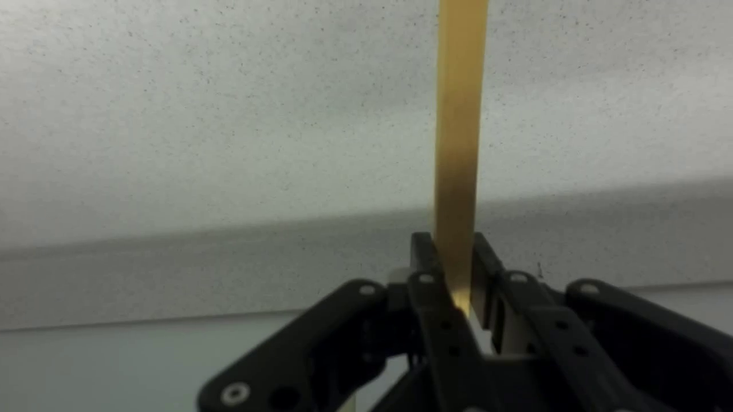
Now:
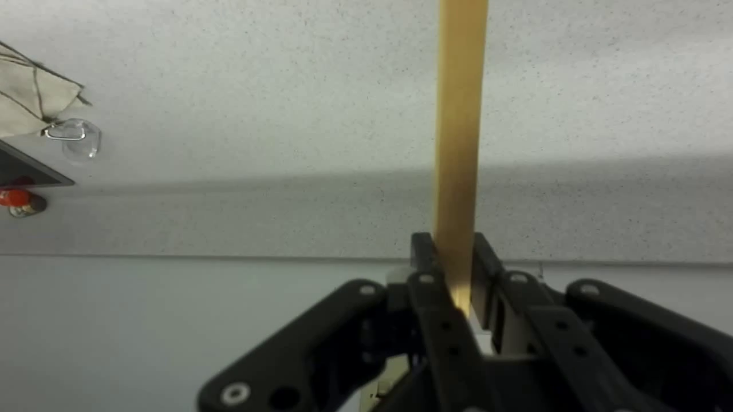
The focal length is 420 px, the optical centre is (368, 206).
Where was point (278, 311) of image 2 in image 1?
[197, 376]
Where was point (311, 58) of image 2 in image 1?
[218, 114]
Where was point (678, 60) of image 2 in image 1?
[556, 111]
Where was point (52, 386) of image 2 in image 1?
out of view
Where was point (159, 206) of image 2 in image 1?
[58, 269]
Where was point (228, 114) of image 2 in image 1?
[132, 170]
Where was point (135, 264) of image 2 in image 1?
[28, 338]
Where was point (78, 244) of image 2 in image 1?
out of view
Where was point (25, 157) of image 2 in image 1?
out of view
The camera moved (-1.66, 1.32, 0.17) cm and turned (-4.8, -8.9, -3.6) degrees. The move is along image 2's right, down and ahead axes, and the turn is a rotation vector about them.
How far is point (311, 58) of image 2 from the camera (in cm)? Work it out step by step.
In image 1: (218, 114)
Lens distortion: small
With the camera's turn undone = (218, 114) rotated by (4.8, 8.9, 3.6) degrees = (293, 74)
Parallax in x = 293 - 311 = -18 px
Pixels from centre = 293 - 368 = -75 px
Depth = (focal length * move right - pixels from centre * move ahead) / parallax = (420 * (-1.66) - (-75) * 0.17) / (-18) = (-697.2 - (-12.75)) / (-18) = -684.45 / (-18) = 38.0 cm
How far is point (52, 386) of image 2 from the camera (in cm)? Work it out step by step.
In image 1: out of view, so can't triangulate
Depth by eye: about 63.0 cm
